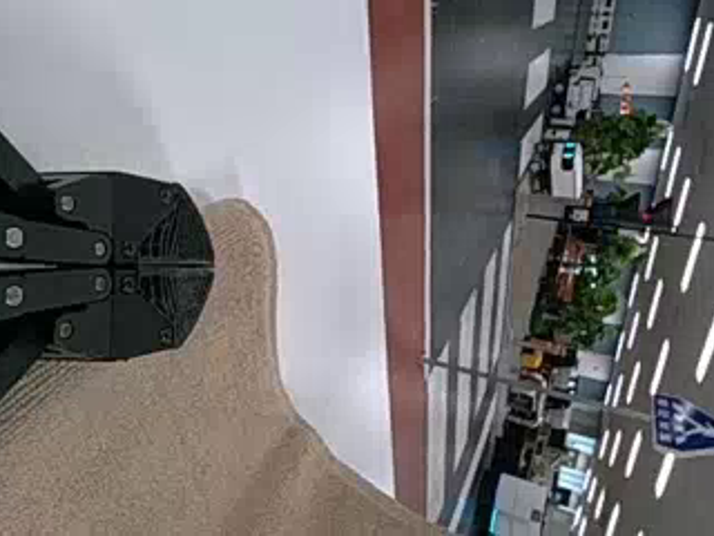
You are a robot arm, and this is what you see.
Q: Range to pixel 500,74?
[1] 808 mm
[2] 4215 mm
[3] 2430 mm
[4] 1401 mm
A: 2
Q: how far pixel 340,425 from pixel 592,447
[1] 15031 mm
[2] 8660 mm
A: 2
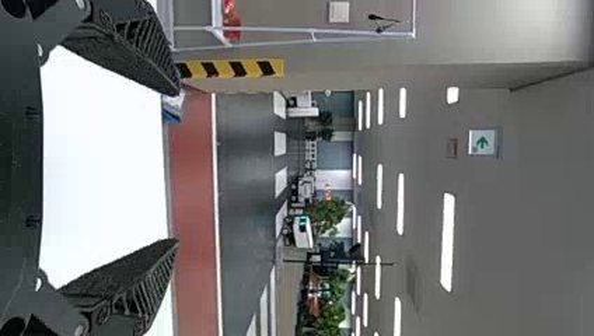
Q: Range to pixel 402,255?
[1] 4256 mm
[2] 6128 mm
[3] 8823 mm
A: 2
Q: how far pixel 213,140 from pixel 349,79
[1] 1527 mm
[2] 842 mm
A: 1
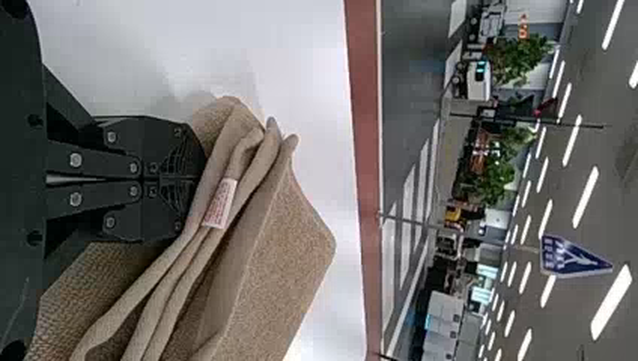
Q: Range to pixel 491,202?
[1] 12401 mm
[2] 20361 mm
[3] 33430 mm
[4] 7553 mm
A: 4
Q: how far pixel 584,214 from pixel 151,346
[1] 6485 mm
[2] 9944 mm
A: 1
